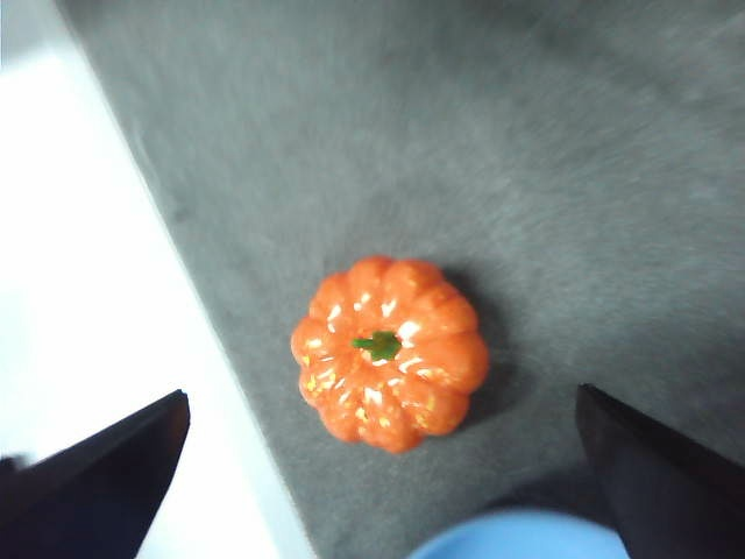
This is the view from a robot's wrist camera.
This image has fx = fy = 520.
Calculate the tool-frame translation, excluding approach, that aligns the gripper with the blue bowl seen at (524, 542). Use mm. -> 53 millimetres to the right / 94 millimetres down
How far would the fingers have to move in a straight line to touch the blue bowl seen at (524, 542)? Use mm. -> approx. 118 millimetres
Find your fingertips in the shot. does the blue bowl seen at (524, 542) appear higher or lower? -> lower
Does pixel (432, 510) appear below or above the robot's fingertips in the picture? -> below
